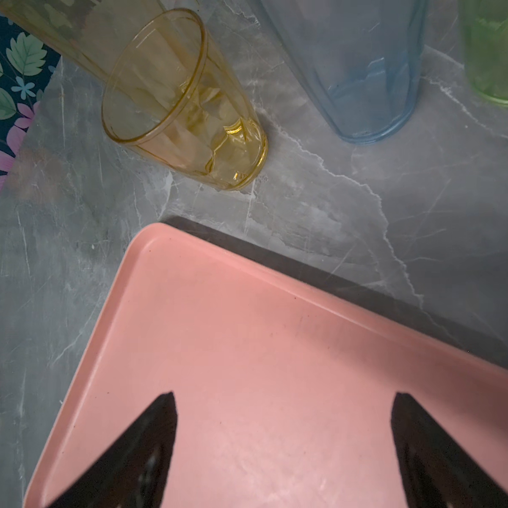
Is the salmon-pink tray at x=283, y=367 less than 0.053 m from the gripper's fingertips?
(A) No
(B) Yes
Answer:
A
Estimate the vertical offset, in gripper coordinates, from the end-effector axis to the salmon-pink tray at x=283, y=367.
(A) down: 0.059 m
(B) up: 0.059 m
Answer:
A
